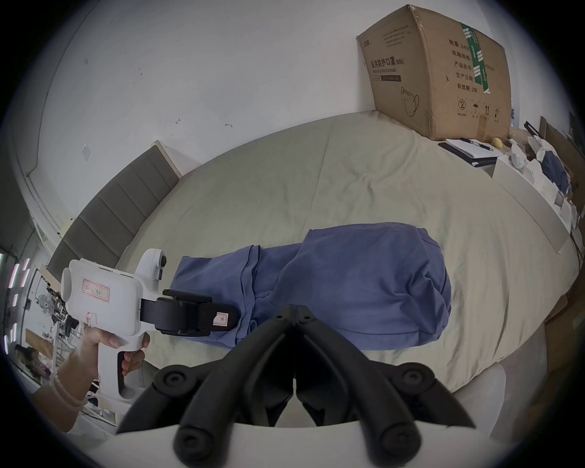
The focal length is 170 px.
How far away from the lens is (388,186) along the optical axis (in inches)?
12.50

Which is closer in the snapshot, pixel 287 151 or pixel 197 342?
pixel 197 342

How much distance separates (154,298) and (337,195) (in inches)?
13.70

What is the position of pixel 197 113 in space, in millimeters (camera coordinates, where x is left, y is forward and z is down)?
(626, 849, -800)

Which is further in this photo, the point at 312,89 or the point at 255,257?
the point at 312,89

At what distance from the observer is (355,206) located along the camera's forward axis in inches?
12.14

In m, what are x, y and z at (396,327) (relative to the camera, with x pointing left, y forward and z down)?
(-0.112, 0.148, 0.100)

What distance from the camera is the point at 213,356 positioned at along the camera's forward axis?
7.82 inches

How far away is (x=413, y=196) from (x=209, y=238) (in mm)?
461

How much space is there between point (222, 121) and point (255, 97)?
269 mm

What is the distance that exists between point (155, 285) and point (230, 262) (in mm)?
132

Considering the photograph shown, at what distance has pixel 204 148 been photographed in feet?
3.430

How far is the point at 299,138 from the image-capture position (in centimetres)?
69.9

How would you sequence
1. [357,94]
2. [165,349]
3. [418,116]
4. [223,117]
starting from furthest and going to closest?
[223,117], [357,94], [418,116], [165,349]

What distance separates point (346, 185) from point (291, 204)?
0.423 ft

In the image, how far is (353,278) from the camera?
192 millimetres

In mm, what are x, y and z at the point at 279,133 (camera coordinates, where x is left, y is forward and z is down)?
(75, 897, -587)

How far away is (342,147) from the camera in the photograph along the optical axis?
502mm

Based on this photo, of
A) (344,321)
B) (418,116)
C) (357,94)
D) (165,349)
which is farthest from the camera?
(357,94)

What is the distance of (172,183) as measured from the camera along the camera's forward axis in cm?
108.2

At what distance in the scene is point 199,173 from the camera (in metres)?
0.928

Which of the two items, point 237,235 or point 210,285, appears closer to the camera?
point 210,285

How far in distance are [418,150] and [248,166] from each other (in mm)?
608
